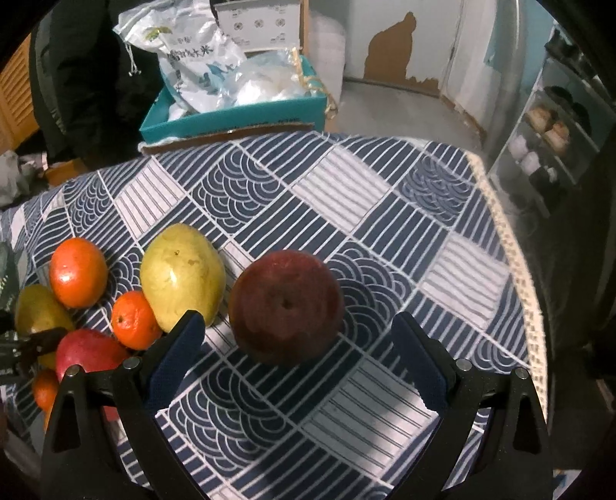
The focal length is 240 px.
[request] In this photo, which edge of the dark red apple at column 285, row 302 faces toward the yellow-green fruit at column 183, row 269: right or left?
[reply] Left
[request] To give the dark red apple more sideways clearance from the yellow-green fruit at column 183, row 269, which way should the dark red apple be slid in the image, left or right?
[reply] Right
